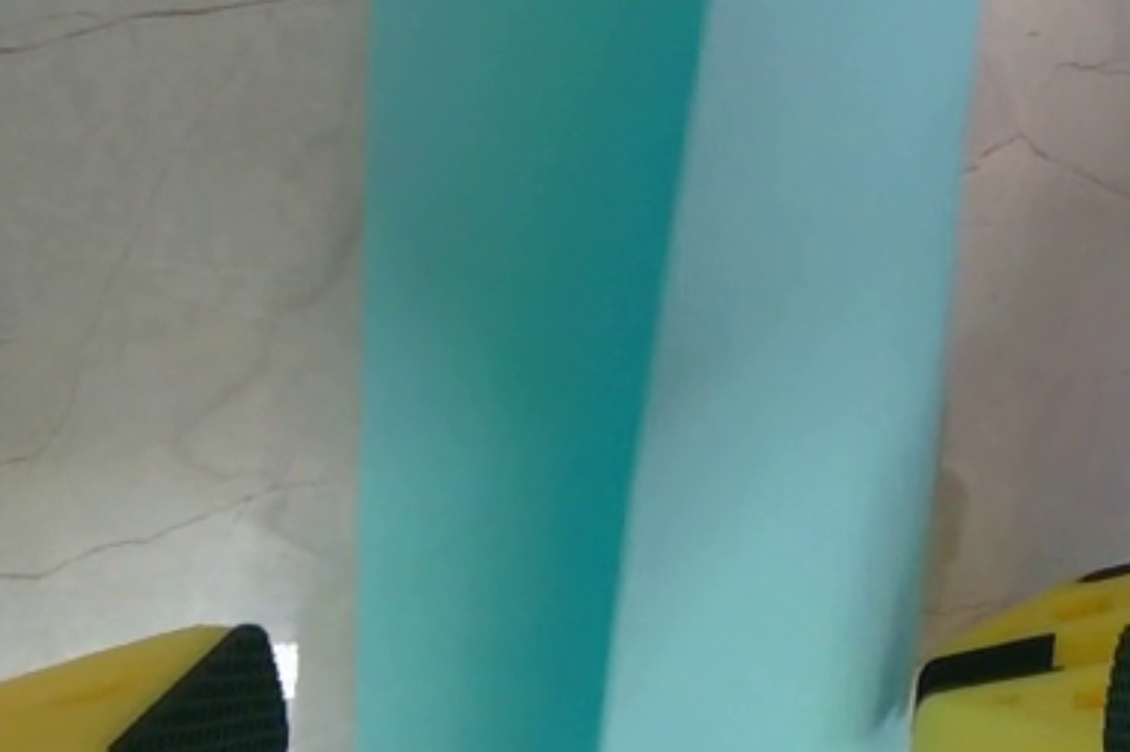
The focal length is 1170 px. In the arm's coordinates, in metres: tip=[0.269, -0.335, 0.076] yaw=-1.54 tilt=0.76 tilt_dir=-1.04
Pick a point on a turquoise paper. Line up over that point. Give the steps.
Turquoise paper: pixel (670, 93)
Going straight down, the gripper lands at: (378, 508)
Gap right in the image: about 0.041 m
Gap up in the image: about 0.048 m
Image right, in the arm's axes = (cos(yaw), sin(yaw)) = (cos(-1.54), sin(-1.54)) = (0.031, -1.000)
Image up, in the arm's axes = (-sin(yaw), cos(yaw)) = (1.000, 0.031)
Move = gap right * image right + gap up * image up = 0.041 * (0.031, -1.000) + 0.048 * (1.000, 0.031) = (0.049, -0.040) m
Goal = tip + move = (0.269, -0.335) + (0.049, -0.040) = (0.318, -0.375) m
Distance to move = sqrt(0.049^2 + (-0.040)^2) = 0.063 m
Lined up before the move (within 0.02 m)? 0.063 >= 0.02, so no
